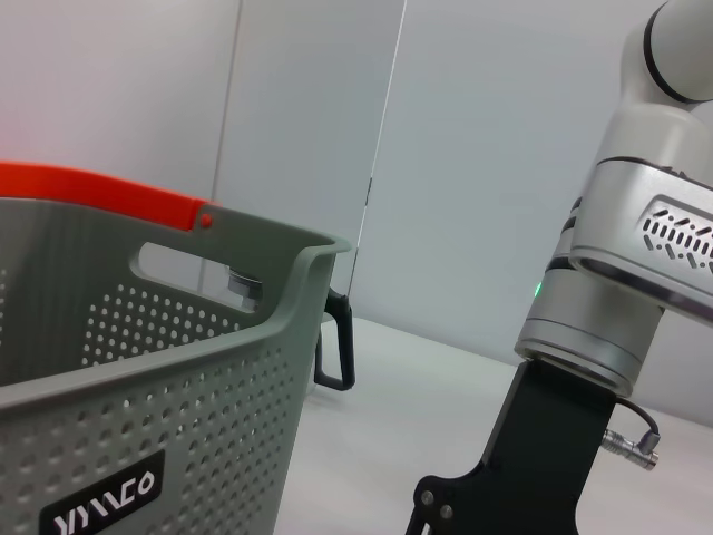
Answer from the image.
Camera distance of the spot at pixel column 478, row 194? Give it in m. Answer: 0.952
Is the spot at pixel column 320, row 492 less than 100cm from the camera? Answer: Yes
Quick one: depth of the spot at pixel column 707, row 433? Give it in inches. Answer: 31.7
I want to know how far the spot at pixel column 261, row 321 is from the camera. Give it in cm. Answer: 43.5
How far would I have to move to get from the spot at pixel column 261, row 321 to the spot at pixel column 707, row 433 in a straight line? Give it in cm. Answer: 62.5
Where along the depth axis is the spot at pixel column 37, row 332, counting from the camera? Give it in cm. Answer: 49.0
